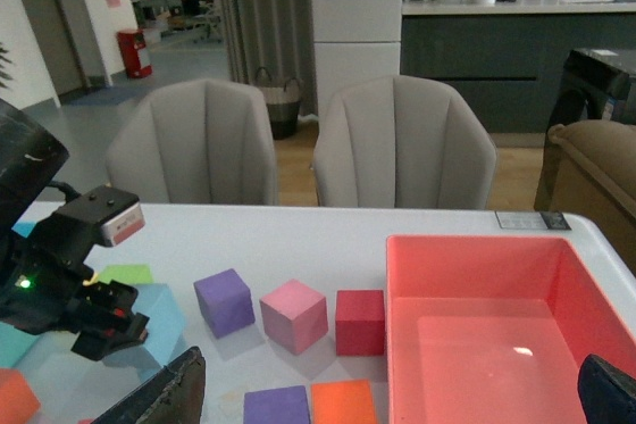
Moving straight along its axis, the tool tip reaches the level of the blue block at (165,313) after 31.6 centimetres.
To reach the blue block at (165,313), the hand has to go left.
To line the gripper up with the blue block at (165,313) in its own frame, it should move 21.2 centimetres to the left and 21.6 centimetres down.
